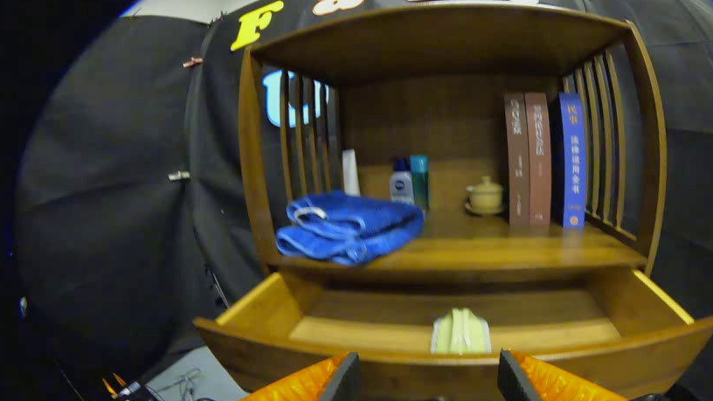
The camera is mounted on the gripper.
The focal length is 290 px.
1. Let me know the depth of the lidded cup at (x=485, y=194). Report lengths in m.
0.510 m
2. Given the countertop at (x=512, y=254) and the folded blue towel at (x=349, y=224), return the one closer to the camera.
the countertop
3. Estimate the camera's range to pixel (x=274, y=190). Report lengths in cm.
116.4 cm
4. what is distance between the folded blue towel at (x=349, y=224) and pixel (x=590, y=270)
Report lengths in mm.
321 mm
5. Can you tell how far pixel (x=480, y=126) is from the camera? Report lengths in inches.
23.2 in
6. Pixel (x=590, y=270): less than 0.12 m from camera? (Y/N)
N
